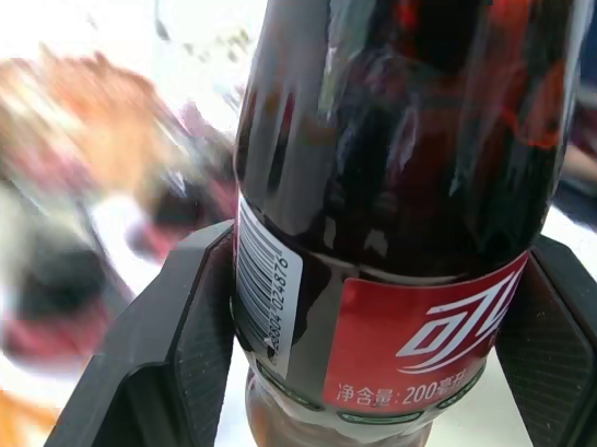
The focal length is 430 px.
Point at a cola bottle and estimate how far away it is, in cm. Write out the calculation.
Position in the image: (341, 326)
Edge pixels: (235, 160), (543, 219)
Size in pixels = sqrt((543 - 235)^2 + (219 - 160)^2) = 314 px
Actual size ≈ 4.6 cm
Depth = focal length * actual size / size in pixels = 430 * 4.6 / 314 = 6.3 cm
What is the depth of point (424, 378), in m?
0.066
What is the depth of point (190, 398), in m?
0.064
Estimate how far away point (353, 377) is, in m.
0.065
